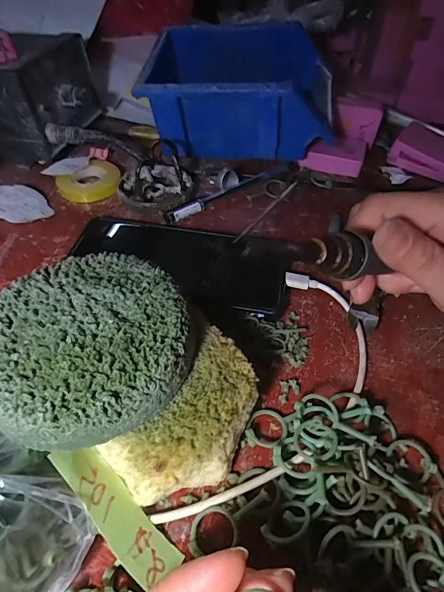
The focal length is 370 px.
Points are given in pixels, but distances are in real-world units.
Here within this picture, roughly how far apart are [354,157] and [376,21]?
0.711ft

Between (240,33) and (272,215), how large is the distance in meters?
0.197

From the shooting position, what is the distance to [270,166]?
36.5cm

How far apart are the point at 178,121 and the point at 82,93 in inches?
4.10

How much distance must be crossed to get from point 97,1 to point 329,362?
439 mm

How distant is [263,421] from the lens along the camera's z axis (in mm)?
211

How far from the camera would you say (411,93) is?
0.463 meters

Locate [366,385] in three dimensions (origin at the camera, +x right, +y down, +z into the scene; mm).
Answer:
(89, 55, 228)

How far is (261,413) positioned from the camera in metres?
0.212

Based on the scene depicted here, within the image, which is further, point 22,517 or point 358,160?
point 358,160

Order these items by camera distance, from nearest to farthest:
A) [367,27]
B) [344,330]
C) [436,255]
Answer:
[436,255] < [344,330] < [367,27]

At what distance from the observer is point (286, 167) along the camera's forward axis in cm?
36.9

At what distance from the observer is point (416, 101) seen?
0.478 m

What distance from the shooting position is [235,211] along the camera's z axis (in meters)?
0.339

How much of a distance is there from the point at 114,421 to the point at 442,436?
0.591 feet

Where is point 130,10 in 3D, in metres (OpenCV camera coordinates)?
(-0.101, -0.314, 0.407)

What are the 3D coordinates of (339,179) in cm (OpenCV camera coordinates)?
(12.2, -12.1, 38.4)

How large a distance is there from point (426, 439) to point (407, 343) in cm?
6.5

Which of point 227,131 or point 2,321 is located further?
point 227,131

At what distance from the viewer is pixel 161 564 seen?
161mm

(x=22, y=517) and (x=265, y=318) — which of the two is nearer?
(x=22, y=517)

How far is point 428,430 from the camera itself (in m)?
0.211

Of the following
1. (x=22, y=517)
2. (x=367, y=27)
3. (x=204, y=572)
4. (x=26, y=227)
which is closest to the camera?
(x=204, y=572)
